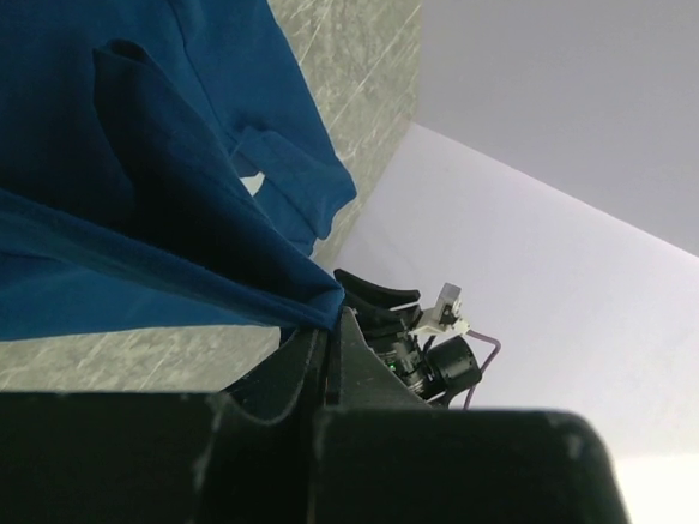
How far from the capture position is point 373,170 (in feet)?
2.710

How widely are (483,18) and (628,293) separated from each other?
580 millimetres

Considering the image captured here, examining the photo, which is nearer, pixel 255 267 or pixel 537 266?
pixel 255 267

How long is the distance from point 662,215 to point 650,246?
98 mm

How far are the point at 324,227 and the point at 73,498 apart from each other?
0.638 metres

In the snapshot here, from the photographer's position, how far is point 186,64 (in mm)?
252

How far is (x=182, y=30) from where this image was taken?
9.23 inches

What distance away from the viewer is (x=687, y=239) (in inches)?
32.25

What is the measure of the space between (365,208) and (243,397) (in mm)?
864

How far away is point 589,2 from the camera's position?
47.8cm

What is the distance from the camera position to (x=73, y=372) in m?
0.314

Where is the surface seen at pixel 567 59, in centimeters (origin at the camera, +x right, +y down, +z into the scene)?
(26.9, -25.0, 57.0)

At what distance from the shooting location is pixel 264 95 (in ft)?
1.111

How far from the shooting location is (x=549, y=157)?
31.93 inches

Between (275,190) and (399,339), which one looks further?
(399,339)

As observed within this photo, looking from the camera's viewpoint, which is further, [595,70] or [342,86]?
[595,70]

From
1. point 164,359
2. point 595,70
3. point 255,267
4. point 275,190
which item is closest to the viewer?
point 255,267

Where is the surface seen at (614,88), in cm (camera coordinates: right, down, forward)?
(33.0, -21.7, 57.5)

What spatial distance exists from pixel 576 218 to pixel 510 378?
0.328m

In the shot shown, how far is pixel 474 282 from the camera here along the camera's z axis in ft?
2.932

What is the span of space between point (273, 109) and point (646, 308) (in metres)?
0.812

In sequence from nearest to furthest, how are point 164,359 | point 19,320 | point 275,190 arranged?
1. point 19,320
2. point 164,359
3. point 275,190

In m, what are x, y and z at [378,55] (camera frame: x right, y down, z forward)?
(0.034, -0.244, 0.551)
